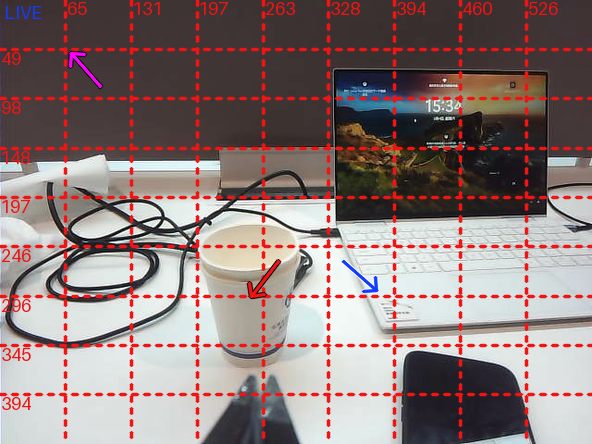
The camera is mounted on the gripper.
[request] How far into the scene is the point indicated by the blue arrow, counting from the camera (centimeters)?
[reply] 41.0 centimetres
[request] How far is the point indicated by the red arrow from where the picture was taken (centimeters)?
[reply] 28.7 centimetres
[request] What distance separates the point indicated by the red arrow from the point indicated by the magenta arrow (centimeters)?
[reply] 55.2 centimetres
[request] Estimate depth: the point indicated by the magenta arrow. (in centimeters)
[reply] 62.9 centimetres
